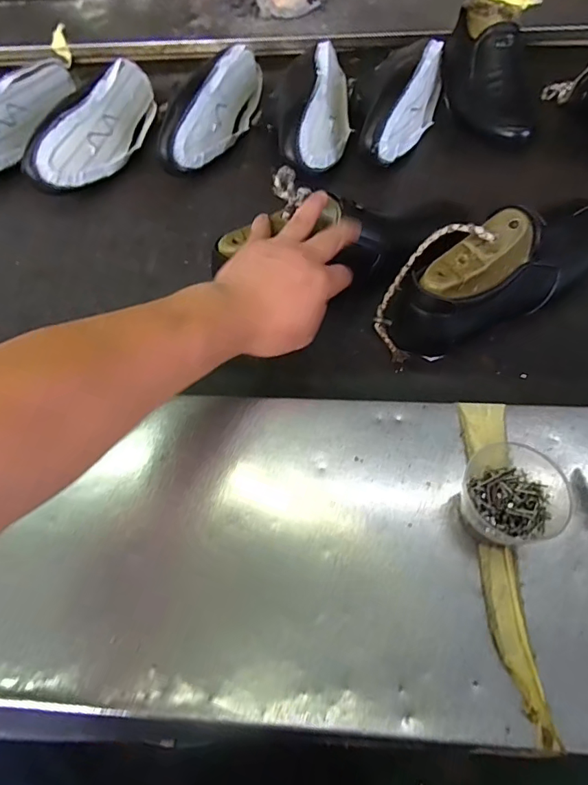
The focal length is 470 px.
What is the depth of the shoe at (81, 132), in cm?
63.6
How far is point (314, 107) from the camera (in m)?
0.578
